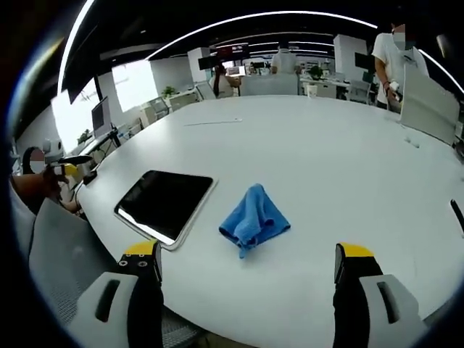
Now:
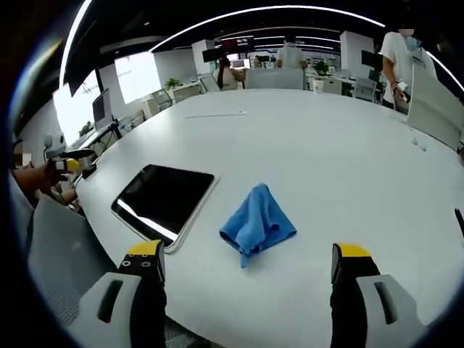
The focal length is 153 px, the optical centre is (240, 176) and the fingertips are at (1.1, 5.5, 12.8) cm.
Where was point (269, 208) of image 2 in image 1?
[264, 206]
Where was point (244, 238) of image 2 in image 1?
[242, 231]
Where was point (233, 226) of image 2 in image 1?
[232, 222]
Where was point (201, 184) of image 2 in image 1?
[201, 187]
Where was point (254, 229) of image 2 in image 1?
[251, 223]
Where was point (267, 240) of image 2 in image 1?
[263, 233]
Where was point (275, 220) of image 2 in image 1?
[270, 215]
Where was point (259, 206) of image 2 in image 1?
[255, 204]
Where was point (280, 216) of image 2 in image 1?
[275, 212]
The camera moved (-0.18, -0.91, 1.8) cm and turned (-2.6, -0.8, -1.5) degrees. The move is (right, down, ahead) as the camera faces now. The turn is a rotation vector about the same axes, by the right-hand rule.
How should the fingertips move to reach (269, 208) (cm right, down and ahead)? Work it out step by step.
Same point in image 1: (264, 206)
Lens distortion: small
Corrected for the turn = (264, 206) rotated by (2.6, 0.8, 1.5) degrees = (265, 200)
Shift in y = 200 - 208 = -8 px, too small to triangulate
Estimated depth ≈ 19.5 cm
Right of the camera ≈ 3.8 cm
Down from the camera ≈ 4.2 cm
Offset = (right, down, depth) - fingertips = (3.8, 4.2, 19.5) - (1.1, 5.5, 12.8) = (2.7, -1.3, 6.7) cm
Would closing now pinch that exact spot? no
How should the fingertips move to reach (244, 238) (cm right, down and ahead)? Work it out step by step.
Same point in image 1: (242, 231)
Lens distortion: too large to triangulate
Estimated depth ≈ 14.4 cm
Right of the camera ≈ 0.4 cm
Down from the camera ≈ 6.2 cm
Offset = (right, down, depth) - fingertips = (0.4, 6.2, 14.4) - (1.1, 5.5, 12.8) = (-0.7, 0.7, 1.6) cm
Would closing now pinch that exact spot? no
